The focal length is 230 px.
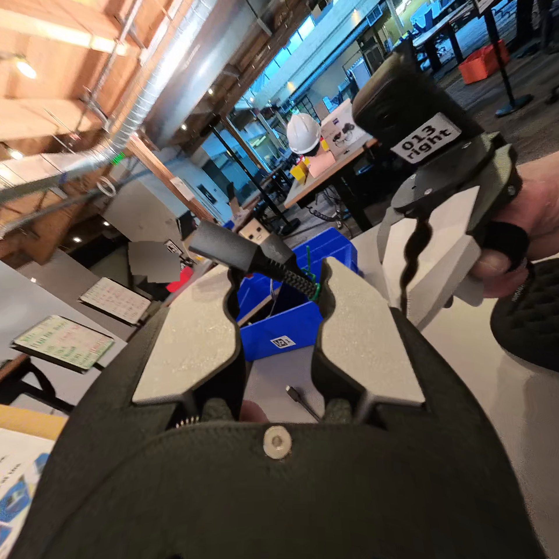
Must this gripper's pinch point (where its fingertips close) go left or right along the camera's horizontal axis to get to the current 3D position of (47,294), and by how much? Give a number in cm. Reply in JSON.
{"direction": "left", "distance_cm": 369.1}

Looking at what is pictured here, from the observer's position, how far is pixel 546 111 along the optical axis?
5.797ft

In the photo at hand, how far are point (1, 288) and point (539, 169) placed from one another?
5.260m

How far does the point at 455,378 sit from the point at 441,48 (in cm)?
696.9

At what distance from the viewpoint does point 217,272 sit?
0.364 ft

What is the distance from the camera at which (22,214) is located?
4.015 m

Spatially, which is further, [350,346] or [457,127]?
[457,127]

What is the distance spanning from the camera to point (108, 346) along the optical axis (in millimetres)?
1267

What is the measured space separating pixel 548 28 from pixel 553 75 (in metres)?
0.776

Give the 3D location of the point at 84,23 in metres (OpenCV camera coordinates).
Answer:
(-2.010, -2.644, 2.419)

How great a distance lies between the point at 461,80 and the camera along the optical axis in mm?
3596

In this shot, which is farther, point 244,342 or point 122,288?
point 122,288

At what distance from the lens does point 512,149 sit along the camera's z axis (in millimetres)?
144

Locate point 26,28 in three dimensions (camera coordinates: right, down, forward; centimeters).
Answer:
(-211.3, -209.3, 195.7)

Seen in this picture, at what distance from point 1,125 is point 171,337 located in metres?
4.226

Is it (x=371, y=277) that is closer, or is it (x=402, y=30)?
(x=371, y=277)

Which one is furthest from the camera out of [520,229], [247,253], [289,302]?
[289,302]

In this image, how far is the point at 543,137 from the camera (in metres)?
1.596

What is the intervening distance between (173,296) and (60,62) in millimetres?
3218

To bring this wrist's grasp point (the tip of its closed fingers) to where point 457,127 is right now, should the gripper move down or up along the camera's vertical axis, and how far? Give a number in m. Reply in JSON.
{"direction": "up", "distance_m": 0.100}

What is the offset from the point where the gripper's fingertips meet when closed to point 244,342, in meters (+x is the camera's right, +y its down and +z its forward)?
(-0.070, 0.135, 0.321)

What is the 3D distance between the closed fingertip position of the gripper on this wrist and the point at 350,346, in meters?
0.078

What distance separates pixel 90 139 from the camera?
3.941 m

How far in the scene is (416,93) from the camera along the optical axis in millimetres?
155

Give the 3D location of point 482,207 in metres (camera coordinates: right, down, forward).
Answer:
(0.113, -0.040, 0.130)

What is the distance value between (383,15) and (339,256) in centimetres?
710.0

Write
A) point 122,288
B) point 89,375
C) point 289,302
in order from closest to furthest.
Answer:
point 289,302, point 122,288, point 89,375
